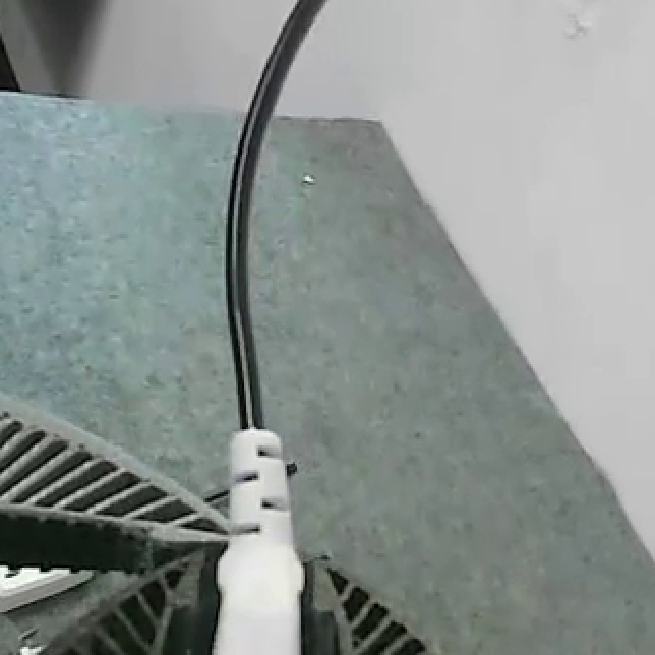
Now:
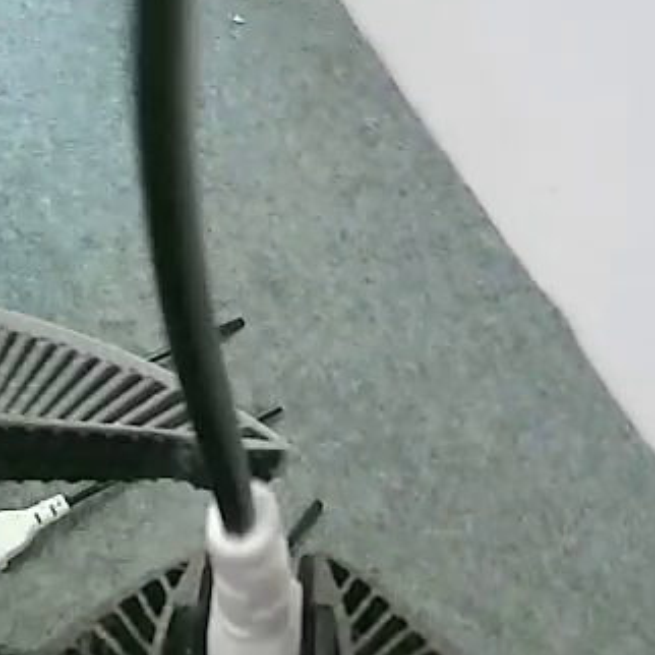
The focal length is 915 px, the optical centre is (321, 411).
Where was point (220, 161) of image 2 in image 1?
[283, 311]
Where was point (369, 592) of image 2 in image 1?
on the gripper
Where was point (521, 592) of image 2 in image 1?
out of view
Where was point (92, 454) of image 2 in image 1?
moved
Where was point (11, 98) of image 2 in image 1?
[93, 242]
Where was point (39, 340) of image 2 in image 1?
moved
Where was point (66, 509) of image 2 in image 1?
hidden
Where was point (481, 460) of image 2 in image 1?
[521, 624]
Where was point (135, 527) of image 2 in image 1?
out of view
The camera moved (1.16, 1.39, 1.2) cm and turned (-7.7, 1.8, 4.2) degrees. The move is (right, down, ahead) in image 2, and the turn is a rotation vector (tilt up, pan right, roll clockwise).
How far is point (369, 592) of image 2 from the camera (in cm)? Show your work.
Same point in image 1: it moves with the camera, so can't triangulate
Depth ≈ 12.4 cm
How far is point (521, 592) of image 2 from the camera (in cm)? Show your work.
Same point in image 1: out of view, so can't triangulate
Depth ≈ 48.4 cm
